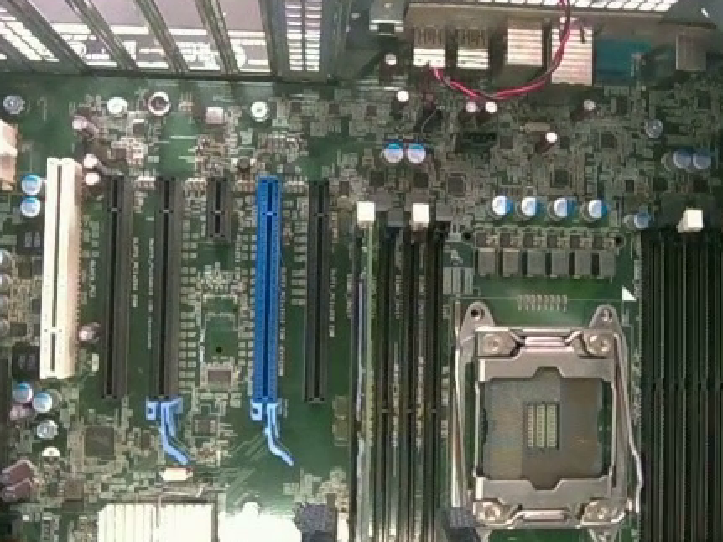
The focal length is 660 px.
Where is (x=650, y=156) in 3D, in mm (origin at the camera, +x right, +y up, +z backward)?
(128, 50, -293)

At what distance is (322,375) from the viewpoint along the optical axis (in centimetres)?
27.3

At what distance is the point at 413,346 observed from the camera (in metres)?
0.277

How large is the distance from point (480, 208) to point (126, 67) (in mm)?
158

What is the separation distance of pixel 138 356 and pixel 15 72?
5.07 inches

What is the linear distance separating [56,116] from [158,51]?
56mm

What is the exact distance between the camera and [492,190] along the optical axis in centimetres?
28.6

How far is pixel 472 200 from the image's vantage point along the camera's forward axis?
11.24 inches

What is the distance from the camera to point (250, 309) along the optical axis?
27.5cm

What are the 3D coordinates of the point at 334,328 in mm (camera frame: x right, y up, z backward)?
(-11, -24, -278)

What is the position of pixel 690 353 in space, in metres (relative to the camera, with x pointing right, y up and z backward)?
(0.143, -0.036, -0.286)

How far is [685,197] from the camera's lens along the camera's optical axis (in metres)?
0.293

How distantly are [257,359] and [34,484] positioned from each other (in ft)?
0.343

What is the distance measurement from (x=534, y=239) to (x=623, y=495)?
116 millimetres

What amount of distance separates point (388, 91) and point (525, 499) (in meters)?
0.182

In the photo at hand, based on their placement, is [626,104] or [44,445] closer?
[44,445]

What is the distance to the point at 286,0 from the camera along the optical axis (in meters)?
0.207

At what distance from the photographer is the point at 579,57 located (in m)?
0.262

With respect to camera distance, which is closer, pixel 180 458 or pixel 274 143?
pixel 180 458

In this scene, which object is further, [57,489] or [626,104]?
[626,104]

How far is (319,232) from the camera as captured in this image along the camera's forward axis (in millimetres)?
274
